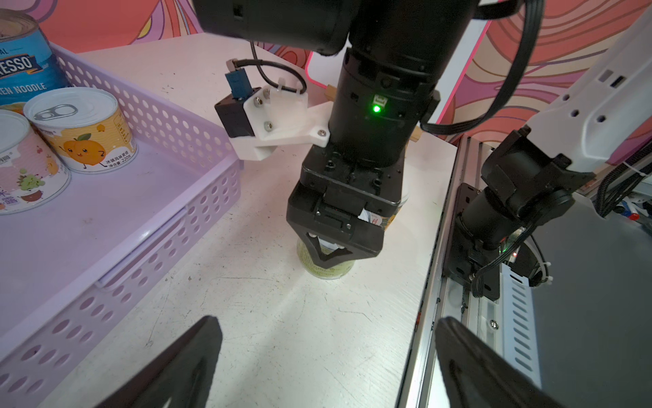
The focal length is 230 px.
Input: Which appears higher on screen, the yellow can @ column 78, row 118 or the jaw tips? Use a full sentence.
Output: In the frame, the yellow can @ column 78, row 118 appears higher than the jaw tips.
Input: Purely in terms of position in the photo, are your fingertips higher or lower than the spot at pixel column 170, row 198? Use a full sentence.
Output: The fingertips are lower in the photo.
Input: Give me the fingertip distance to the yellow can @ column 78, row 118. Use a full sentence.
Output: The Euclidean distance from the gripper fingertips to the yellow can @ column 78, row 118 is 33.1 centimeters.
